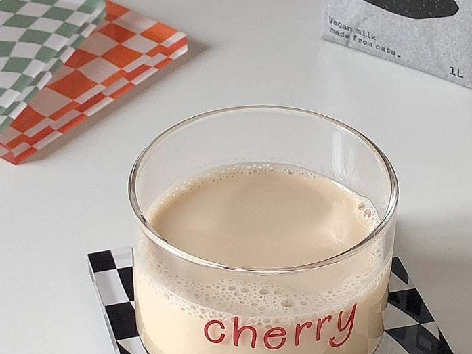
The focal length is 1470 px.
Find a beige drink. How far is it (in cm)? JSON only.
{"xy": [266, 303], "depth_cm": 44.5}
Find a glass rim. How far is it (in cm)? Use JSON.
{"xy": [248, 269], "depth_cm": 43.5}
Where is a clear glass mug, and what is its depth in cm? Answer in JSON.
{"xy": [254, 327], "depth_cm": 44.3}
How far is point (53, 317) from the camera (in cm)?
51.1
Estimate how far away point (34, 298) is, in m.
0.519
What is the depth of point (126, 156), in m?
0.595
